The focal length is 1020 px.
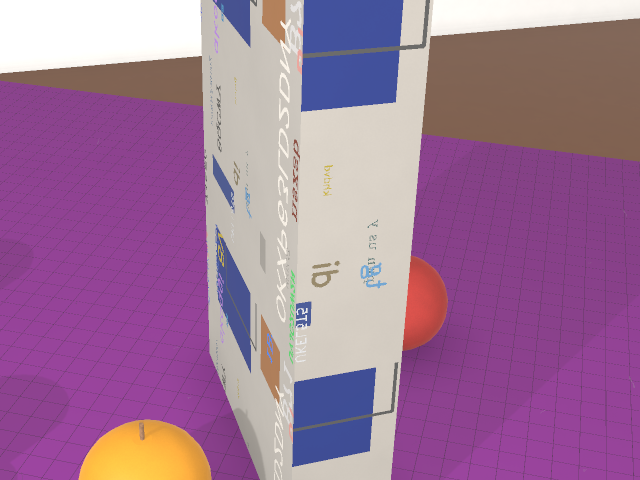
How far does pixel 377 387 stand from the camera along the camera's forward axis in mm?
520

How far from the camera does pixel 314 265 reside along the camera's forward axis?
18.50 inches

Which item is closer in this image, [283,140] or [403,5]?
[403,5]

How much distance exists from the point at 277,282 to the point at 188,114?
2.010 ft

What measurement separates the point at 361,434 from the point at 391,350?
53 millimetres

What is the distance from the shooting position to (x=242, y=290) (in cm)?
58.7

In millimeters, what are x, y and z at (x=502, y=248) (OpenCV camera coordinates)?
(154, 7, 861)

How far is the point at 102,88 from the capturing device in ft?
10.535

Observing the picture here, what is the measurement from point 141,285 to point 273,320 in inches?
11.48

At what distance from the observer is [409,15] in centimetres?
42.4

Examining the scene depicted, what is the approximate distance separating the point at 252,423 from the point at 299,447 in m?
0.091

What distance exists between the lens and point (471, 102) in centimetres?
321.0

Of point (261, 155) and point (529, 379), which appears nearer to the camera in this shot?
point (261, 155)

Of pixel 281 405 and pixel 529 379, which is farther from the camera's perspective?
pixel 529 379

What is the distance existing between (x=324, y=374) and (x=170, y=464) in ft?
0.324

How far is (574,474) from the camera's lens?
624mm

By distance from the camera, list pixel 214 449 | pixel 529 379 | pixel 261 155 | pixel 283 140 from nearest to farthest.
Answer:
pixel 283 140 → pixel 261 155 → pixel 214 449 → pixel 529 379

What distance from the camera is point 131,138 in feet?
3.376

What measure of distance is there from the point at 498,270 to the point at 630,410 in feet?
0.607

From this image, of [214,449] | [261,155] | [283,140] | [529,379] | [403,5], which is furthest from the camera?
[529,379]

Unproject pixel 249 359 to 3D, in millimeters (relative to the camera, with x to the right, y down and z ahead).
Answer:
(-41, 69, 593)

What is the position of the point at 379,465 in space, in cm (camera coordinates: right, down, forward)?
(3.2, 12.1, 54.8)

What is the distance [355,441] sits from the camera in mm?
533
